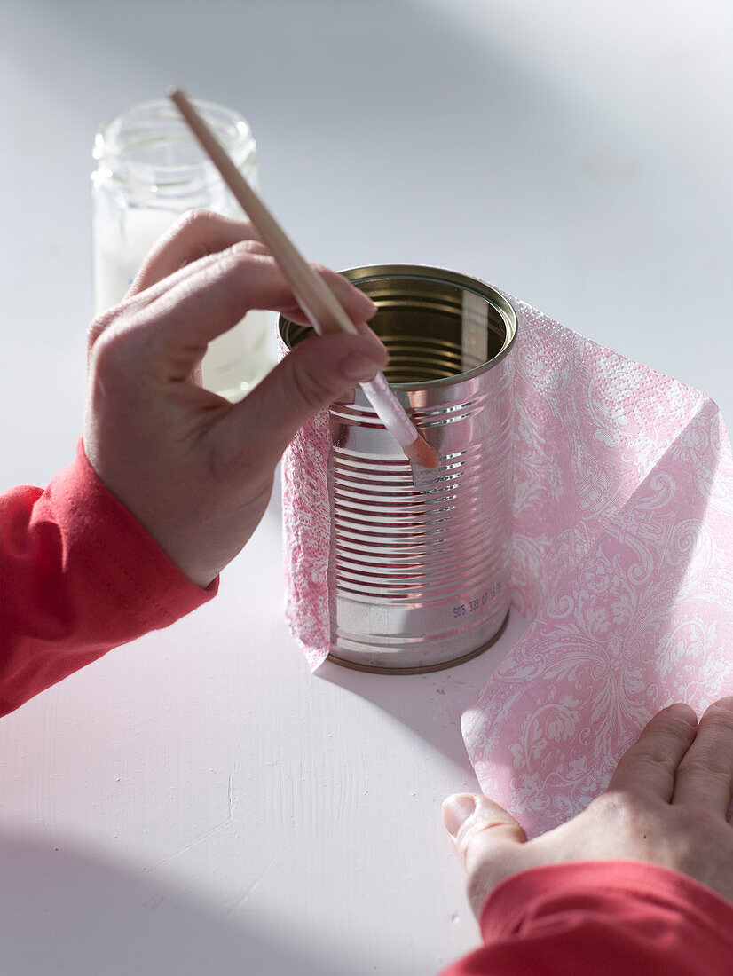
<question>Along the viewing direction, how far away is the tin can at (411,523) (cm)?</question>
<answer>about 56.5 cm</answer>
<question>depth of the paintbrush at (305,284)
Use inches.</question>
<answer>about 18.8 in</answer>
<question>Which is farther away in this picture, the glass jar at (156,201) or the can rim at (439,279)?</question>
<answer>the glass jar</answer>
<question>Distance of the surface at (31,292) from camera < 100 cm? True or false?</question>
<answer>true</answer>
